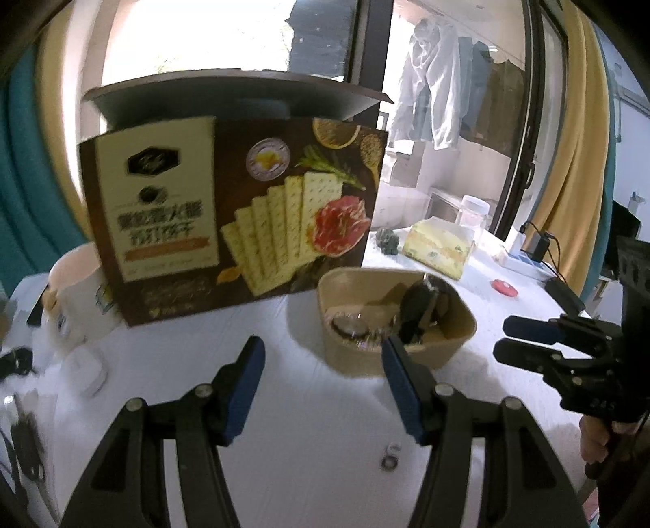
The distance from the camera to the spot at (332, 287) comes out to 10.9 inches.
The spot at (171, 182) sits 6.9 inches from the camera.
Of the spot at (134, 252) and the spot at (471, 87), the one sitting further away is the spot at (471, 87).
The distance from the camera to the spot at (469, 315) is 9.3 inches.
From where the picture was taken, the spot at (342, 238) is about 11.9 inches away.
